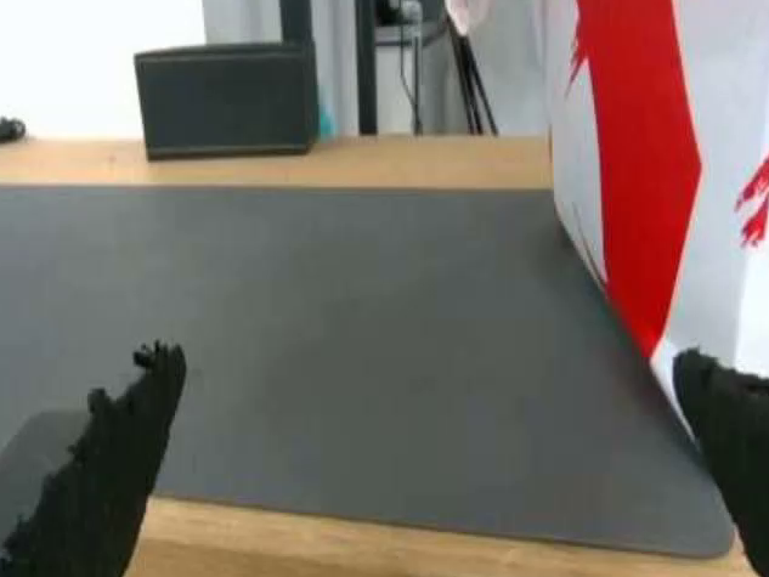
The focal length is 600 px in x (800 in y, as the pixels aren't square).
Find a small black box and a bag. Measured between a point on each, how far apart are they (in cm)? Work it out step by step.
Small black box: at (215, 101), depth ≈ 70.2 cm
Bag: at (753, 85), depth ≈ 17.8 cm
Gap across the image ≈ 35.8 cm
Depth gap = 70.2 - 17.8 = 52.4 cm
Distance = sqrt(gap across the image^2 + depth gap^2) = sqrt(35.8^2 + 52.4^2) = 63.5 cm
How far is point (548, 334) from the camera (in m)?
0.312
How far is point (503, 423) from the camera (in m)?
0.249
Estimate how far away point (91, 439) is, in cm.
9.8
